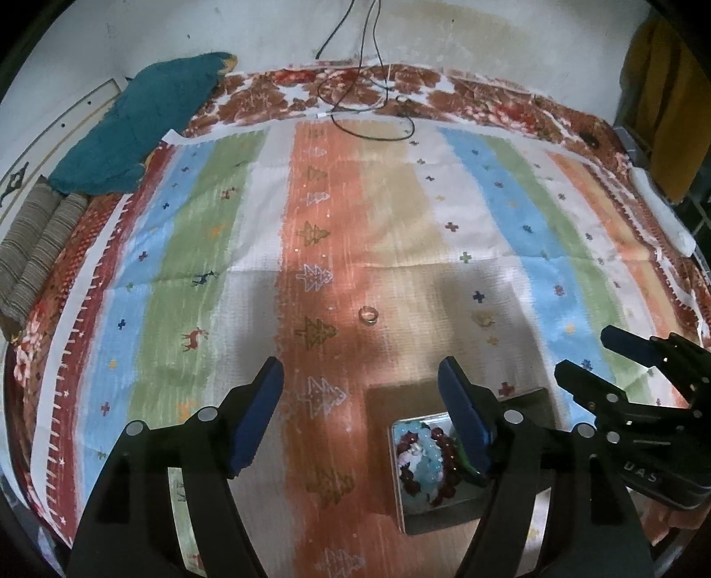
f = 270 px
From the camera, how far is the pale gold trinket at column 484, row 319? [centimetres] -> 28.8 centimeters
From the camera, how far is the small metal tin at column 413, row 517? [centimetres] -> 17.5 centimeters
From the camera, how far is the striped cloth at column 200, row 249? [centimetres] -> 31.8 centimeters
